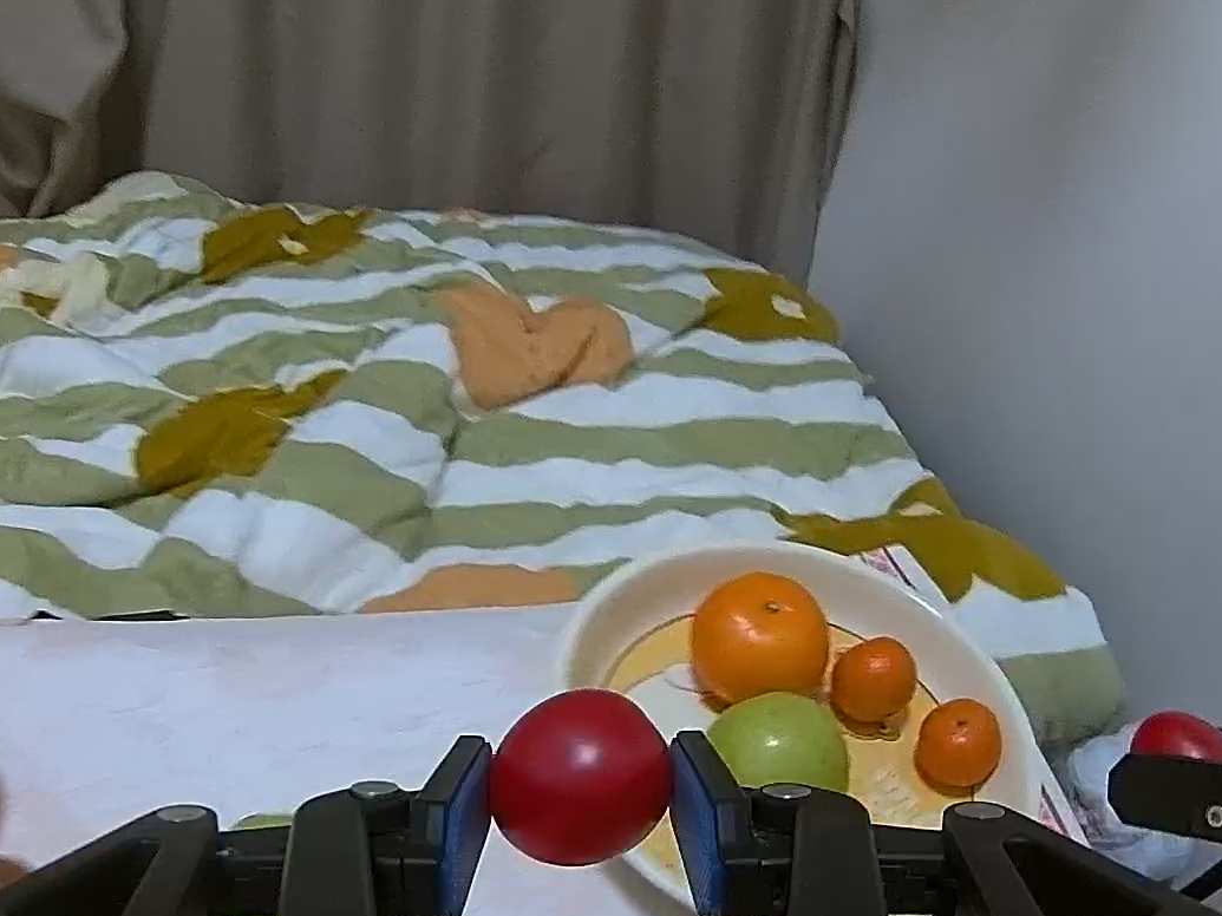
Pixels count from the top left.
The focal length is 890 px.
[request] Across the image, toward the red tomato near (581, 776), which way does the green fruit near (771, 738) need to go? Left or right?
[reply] Left
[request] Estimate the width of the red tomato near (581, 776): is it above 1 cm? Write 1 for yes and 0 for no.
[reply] 1
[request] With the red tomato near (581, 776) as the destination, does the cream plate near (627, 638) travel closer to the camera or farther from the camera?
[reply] Closer
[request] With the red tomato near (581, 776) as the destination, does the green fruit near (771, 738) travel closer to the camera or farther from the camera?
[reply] Closer
